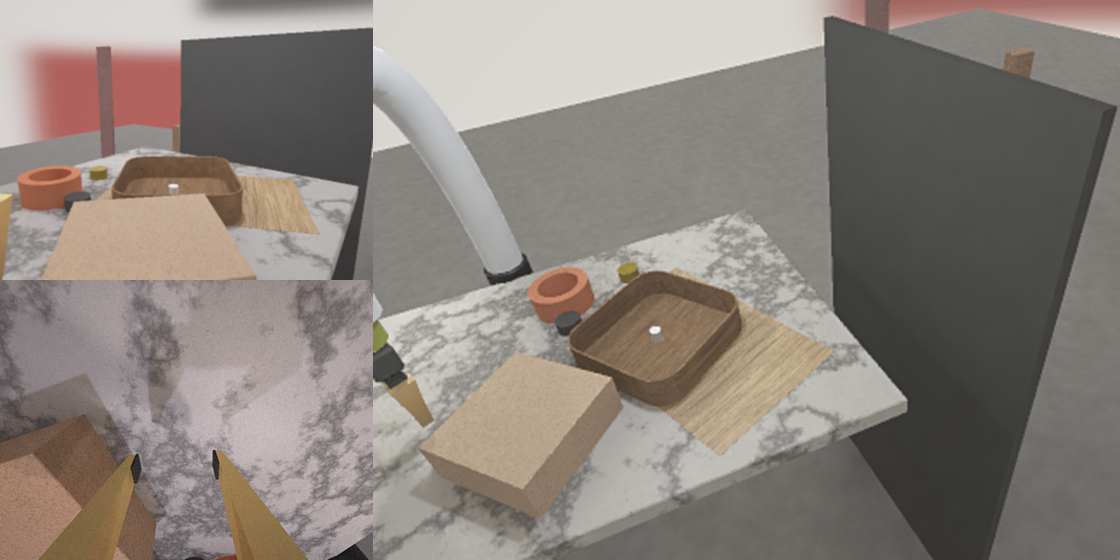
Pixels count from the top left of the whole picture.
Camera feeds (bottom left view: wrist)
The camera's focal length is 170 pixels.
Input: Which one is farther, camera-wise: the spot at (x=337, y=500) or the box at (x=60, y=490)? Answer in JSON.
Output: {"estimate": "spot at (x=337, y=500)"}
Input: I need to know: is the spot at (x=293, y=539) nearer the camera than the spot at (x=82, y=391) is? Answer in JSON.
Output: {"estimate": false}
Input: In this picture, how far from the camera is the spot at (x=321, y=369), in millimeters? No need to be exact. Answer in JSON.
Output: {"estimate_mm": 158}
Input: Tell me the distance from the viewpoint to the spot at (x=85, y=316). [millimeters] No need to be exact. Answer in JSON.
Output: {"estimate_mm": 135}
Input: Please estimate how far the spot at (x=82, y=391) lies from the box at (x=60, y=490). [millimeters] No need to be exact. Answer in JSON.
Output: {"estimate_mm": 88}
Input: Range to the spot at (x=36, y=305), in millimeters? No need to be exact. Answer in JSON.
Output: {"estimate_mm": 131}
Input: How far does the spot at (x=246, y=384) lie from the point of view of this shot, in millimeters? No need to be exact. Answer in JSON.
Output: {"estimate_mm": 163}
